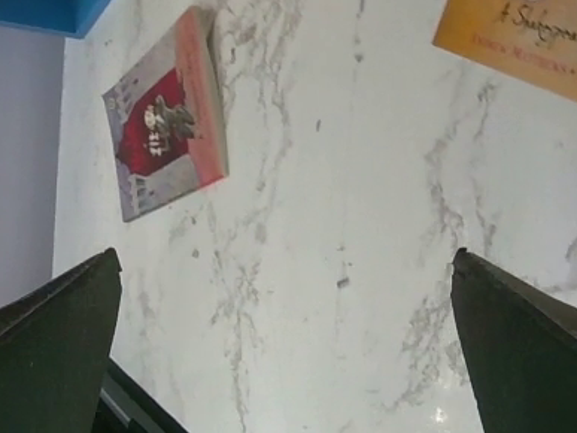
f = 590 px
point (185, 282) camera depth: 464mm
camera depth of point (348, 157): 308mm
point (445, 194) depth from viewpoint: 256mm
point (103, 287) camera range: 137mm
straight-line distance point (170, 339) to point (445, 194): 305mm
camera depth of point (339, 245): 315mm
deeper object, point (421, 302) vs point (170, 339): point (170, 339)
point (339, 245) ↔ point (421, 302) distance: 62mm
